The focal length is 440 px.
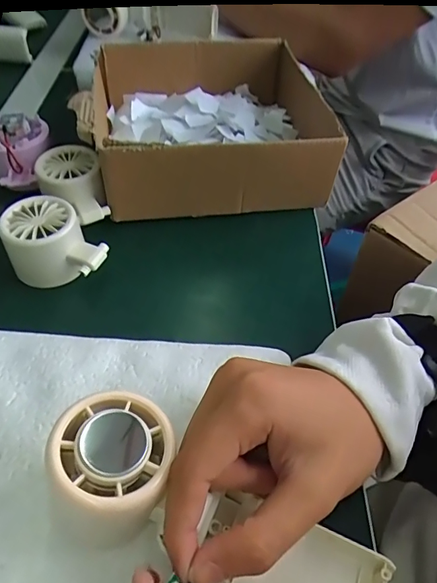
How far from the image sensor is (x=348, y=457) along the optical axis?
0.200 meters

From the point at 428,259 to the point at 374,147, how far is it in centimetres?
41.7

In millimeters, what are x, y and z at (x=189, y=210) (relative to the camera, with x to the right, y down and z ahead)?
(-25, -70, 381)

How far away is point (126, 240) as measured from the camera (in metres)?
0.380

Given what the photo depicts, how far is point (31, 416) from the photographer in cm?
26.1

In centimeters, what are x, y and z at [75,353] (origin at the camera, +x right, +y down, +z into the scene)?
(-9.3, 4.1, 28.8)

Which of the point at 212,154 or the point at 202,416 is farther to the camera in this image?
the point at 212,154

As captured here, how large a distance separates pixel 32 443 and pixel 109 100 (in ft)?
1.216

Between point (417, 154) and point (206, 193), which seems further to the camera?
point (417, 154)

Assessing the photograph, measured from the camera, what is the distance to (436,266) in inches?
12.69

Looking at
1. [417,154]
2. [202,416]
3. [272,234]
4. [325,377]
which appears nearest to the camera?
[202,416]

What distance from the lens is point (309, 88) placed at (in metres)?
0.418

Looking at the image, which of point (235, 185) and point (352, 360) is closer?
point (352, 360)

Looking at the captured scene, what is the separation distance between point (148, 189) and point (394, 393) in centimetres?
23.7

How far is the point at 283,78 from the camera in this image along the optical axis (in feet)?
1.518

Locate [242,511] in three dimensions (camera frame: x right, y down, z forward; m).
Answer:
(0.012, 0.108, 0.217)

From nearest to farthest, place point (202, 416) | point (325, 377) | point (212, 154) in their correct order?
point (202, 416), point (325, 377), point (212, 154)

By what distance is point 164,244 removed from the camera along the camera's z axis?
386 millimetres

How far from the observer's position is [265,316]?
14.23 inches

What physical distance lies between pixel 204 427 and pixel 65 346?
13.8 centimetres

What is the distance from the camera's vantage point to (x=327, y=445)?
0.645 ft

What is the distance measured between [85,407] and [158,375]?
80 millimetres

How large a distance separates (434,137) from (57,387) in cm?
71.9
